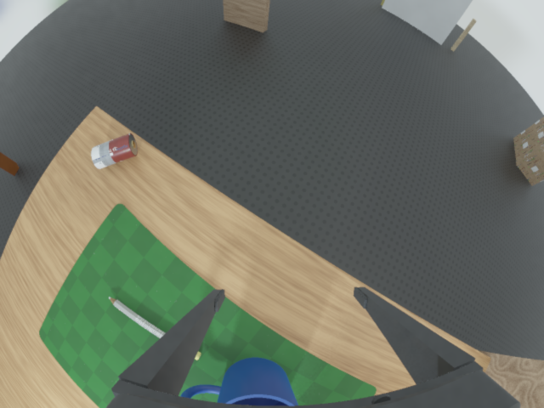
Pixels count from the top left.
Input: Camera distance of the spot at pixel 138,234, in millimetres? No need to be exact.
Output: 254
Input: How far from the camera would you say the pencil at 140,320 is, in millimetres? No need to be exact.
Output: 216
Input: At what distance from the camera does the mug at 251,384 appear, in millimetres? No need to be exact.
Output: 157
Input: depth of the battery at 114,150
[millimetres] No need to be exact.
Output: 252
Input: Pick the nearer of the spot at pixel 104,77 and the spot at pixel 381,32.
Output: spot at pixel 104,77
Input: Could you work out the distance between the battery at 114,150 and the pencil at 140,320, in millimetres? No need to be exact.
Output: 213
